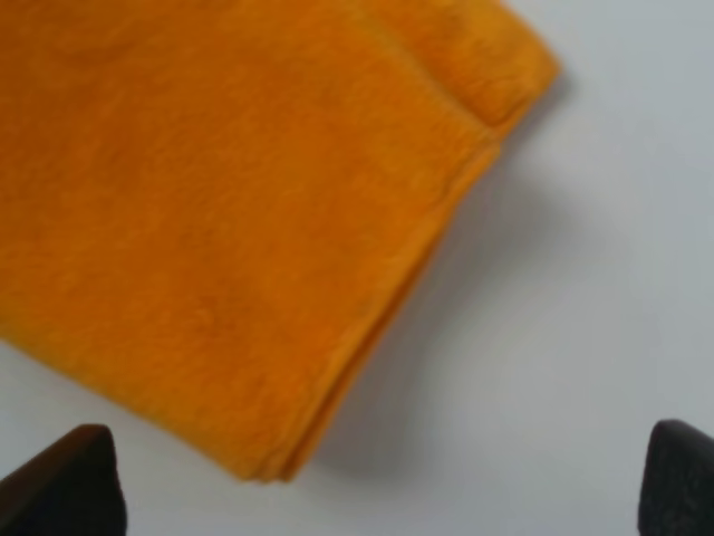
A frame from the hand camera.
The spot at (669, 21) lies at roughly 0.256 m from the camera.
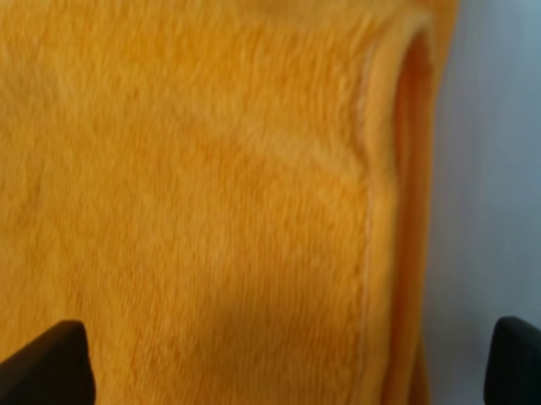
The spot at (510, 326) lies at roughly 0.114 m from the camera.
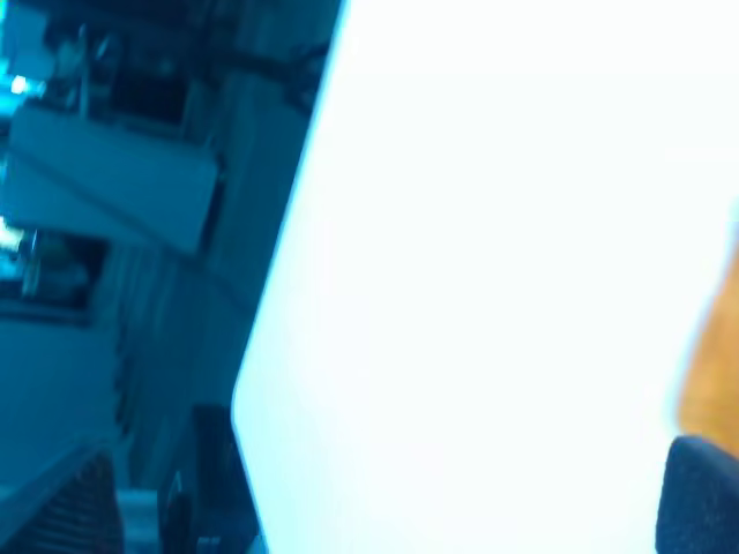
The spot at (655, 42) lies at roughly 0.246 m from the camera.
